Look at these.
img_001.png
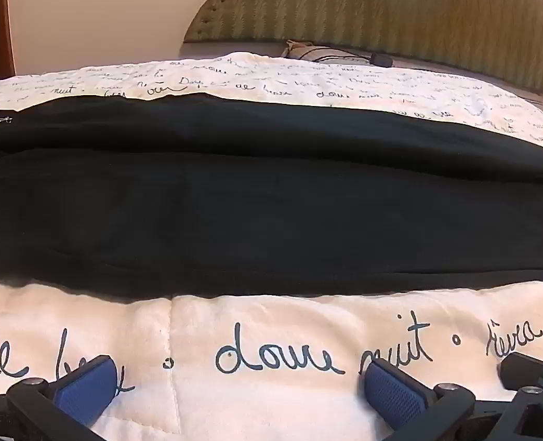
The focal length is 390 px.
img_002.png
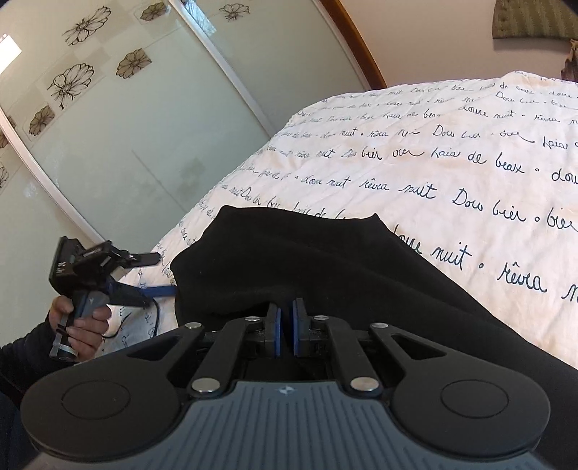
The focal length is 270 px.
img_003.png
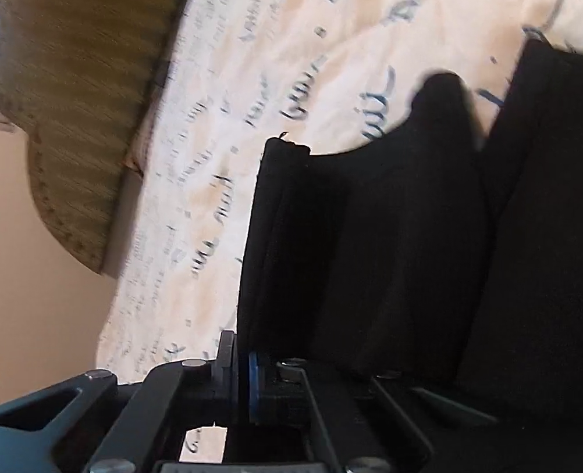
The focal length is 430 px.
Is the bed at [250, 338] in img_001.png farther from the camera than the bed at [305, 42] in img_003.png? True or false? false
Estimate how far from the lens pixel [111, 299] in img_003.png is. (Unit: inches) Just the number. 56.4
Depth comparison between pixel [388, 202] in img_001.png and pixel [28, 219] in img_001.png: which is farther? pixel [388, 202] in img_001.png
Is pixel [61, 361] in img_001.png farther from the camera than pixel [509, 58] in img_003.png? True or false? true
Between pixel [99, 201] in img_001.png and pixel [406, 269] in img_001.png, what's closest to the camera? pixel [406, 269] in img_001.png
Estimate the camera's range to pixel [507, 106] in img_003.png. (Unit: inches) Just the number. 4.2
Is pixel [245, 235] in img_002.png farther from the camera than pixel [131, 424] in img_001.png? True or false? true
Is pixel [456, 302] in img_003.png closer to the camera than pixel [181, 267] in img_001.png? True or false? true
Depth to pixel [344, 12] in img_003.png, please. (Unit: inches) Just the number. 7.7
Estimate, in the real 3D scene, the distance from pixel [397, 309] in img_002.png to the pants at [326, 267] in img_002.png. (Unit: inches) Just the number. 3.0
